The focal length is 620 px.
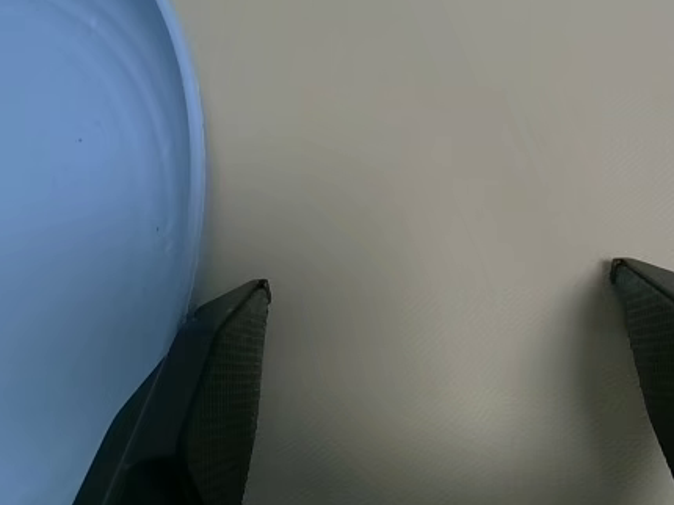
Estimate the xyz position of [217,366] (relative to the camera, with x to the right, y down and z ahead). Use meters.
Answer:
(-0.019, 0.018, 0.100)

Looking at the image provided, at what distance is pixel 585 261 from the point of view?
14.9 centimetres

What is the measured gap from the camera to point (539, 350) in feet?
0.480

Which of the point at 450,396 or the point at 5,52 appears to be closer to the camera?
the point at 450,396

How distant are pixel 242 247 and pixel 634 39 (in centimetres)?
11.9

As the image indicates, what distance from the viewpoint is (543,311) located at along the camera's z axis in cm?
14.8

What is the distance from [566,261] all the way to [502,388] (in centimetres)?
3.5

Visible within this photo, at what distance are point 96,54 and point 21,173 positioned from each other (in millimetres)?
40

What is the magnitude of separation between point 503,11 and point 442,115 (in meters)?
0.035

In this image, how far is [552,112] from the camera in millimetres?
160

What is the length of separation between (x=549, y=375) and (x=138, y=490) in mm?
99

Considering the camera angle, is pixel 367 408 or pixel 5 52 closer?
pixel 367 408

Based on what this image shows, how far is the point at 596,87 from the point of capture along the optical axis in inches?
6.27

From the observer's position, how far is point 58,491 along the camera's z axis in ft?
0.523

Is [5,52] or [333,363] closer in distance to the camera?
[333,363]

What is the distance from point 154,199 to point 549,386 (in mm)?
114

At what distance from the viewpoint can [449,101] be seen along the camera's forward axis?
166 millimetres

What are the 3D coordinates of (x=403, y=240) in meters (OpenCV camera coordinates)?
(0.017, -0.003, 0.159)

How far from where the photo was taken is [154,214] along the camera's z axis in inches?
6.78

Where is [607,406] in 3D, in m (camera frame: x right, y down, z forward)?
(0.064, 0.037, 0.141)

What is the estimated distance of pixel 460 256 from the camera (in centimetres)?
15.5
